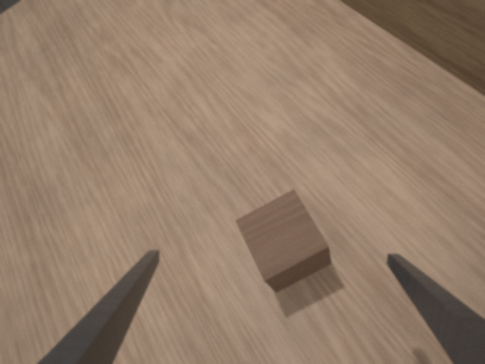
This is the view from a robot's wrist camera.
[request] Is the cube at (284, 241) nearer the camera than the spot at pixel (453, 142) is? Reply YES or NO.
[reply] YES
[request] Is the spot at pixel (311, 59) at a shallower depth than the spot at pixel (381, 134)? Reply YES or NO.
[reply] NO
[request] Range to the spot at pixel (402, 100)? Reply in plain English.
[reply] The spot at pixel (402, 100) lies at roughly 9.9 inches from the camera.
